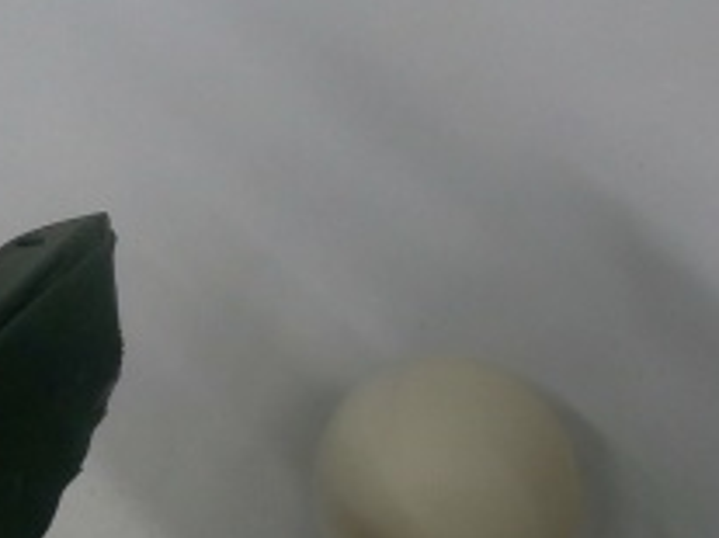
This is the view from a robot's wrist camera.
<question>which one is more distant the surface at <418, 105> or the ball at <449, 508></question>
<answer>The surface at <418, 105>.</answer>
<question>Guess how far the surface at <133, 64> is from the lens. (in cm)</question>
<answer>About 17 centimetres.</answer>
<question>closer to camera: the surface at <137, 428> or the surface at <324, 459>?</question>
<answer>The surface at <324, 459>.</answer>
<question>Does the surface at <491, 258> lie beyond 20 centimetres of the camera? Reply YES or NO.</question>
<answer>NO.</answer>
